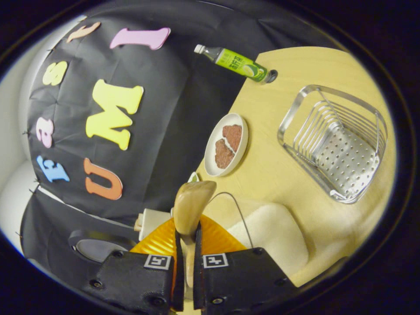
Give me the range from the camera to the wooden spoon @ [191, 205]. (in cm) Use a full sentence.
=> The distance from the camera to the wooden spoon @ [191, 205] is 9.2 cm.
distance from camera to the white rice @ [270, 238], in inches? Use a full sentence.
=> The white rice @ [270, 238] lies at roughly 6.4 in from the camera.
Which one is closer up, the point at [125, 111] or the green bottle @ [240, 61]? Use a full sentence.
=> Looking at the point at [125, 111] and the green bottle @ [240, 61], what sits nearer the lens is the green bottle @ [240, 61].
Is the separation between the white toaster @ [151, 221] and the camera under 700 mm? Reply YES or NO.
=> YES
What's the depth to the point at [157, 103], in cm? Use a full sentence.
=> The z-distance from the camera to the point at [157, 103] is 53.7 cm.
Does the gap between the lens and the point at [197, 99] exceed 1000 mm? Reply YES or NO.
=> NO
